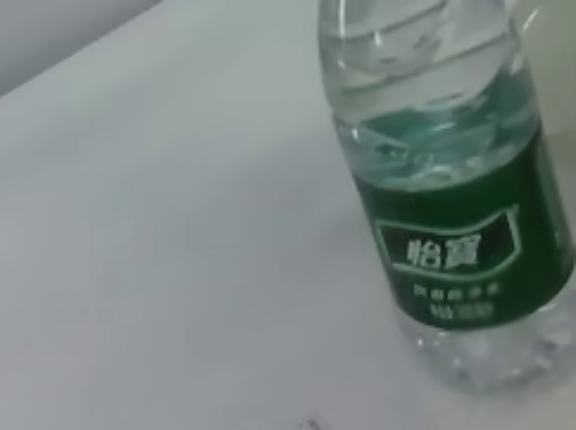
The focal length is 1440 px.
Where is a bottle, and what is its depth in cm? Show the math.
Position in the image: (427, 79)
Opposite edges: (338, 137), (528, 82)
Size in the image = √((528 - 338)² + (137 - 82)²) = 198 px
Real size ≈ 5.6 cm
Depth = focal length · real size / size in the image = 1440 · 5.6 / 198 = 40.7 cm
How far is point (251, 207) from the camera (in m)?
0.628
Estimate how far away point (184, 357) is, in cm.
54.5
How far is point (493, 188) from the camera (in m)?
0.406
